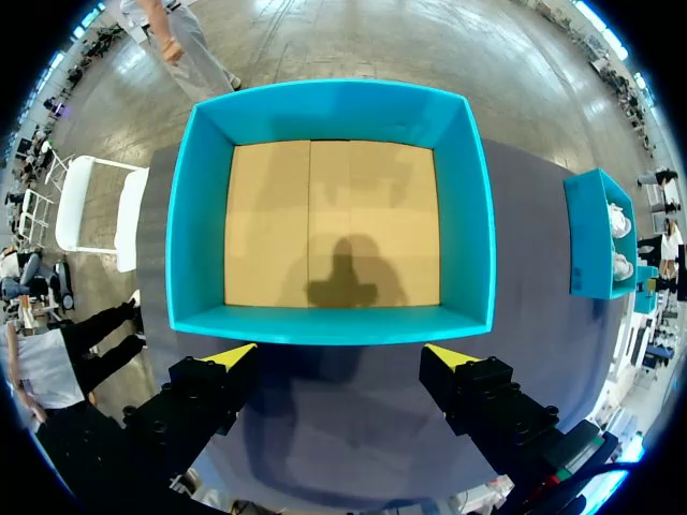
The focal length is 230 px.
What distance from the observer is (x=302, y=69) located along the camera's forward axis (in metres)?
0.346

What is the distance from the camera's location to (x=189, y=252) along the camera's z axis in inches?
9.79

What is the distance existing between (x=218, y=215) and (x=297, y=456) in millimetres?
500

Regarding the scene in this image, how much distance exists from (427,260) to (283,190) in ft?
0.839

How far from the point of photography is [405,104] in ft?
0.790

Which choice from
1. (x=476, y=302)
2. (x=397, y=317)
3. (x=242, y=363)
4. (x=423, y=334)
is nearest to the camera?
(x=242, y=363)

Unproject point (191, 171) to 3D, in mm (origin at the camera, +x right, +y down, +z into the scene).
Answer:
(-200, -122, 236)

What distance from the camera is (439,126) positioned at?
275 mm

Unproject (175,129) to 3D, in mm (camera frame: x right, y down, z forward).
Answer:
(-376, -303, 342)

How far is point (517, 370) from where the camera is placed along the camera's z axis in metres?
0.349

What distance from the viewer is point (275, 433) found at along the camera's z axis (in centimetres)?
34.6

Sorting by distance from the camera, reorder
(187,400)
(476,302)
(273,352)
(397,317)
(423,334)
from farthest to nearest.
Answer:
(273,352) > (397,317) > (476,302) > (423,334) > (187,400)

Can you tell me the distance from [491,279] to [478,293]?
3.0cm

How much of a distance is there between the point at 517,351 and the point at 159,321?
75.5 cm

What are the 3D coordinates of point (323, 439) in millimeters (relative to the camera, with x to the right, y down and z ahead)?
(-35, 346, 346)

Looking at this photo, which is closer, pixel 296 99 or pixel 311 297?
pixel 296 99

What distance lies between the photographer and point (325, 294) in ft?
1.131

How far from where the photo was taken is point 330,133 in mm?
326

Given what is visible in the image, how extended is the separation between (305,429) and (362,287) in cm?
30.0

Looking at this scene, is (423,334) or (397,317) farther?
(397,317)

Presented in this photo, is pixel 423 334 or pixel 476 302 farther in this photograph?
pixel 476 302

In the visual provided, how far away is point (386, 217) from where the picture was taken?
346 mm

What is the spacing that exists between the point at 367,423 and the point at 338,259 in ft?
1.018
